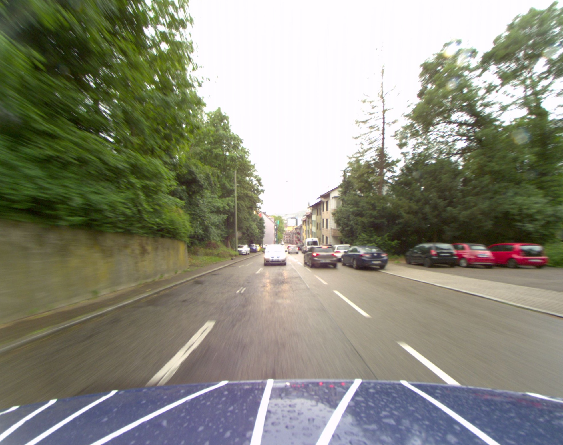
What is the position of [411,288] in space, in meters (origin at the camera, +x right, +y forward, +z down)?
(4.85, 9.77, 2.50)

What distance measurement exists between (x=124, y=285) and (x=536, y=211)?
94.6 ft

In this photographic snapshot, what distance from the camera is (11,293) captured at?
497cm

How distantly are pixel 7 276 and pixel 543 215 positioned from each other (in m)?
29.7

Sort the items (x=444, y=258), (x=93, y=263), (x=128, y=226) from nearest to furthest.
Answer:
1. (x=93, y=263)
2. (x=128, y=226)
3. (x=444, y=258)

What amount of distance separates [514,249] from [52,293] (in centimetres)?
2096

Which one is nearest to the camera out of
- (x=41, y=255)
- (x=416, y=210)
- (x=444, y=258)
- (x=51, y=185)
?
(x=41, y=255)

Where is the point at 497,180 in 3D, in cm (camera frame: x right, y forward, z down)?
(1821, 2332, -342)

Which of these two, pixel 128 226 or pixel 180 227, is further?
pixel 180 227

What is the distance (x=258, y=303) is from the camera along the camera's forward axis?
722cm

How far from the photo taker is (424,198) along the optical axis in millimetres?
20288

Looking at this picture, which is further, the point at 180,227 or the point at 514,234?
the point at 514,234

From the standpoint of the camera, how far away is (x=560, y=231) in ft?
70.7

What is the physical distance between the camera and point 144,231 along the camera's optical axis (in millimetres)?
10087

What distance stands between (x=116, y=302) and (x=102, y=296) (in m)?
0.74

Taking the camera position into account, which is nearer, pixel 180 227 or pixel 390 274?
pixel 180 227

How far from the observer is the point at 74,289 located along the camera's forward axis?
6.55 meters

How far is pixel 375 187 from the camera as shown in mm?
32289

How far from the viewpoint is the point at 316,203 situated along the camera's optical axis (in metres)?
50.3

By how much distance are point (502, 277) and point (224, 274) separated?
13.5m

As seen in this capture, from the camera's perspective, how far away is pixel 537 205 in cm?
1994

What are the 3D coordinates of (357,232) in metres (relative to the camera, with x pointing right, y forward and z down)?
(7.91, 27.66, 1.20)

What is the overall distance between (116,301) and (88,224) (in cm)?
235
